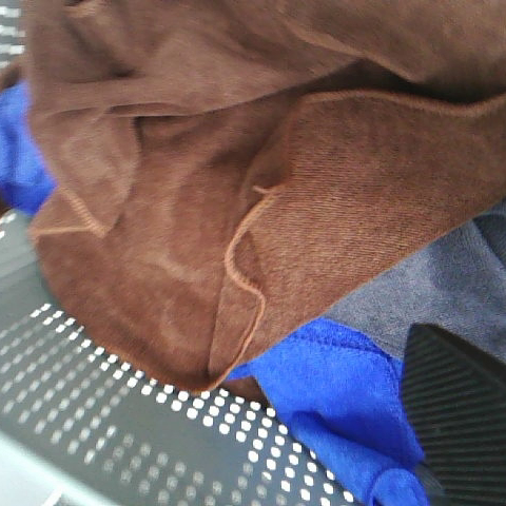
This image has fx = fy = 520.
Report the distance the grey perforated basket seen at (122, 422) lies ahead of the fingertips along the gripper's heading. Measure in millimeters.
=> 127
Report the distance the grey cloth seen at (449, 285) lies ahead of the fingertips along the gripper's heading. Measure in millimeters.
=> 124
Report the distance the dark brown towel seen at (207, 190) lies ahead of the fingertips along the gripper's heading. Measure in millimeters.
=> 166
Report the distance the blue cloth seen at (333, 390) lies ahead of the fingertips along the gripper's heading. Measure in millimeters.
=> 131
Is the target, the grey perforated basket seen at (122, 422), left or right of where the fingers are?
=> left
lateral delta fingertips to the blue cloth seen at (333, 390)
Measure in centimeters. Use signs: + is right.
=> +7.8
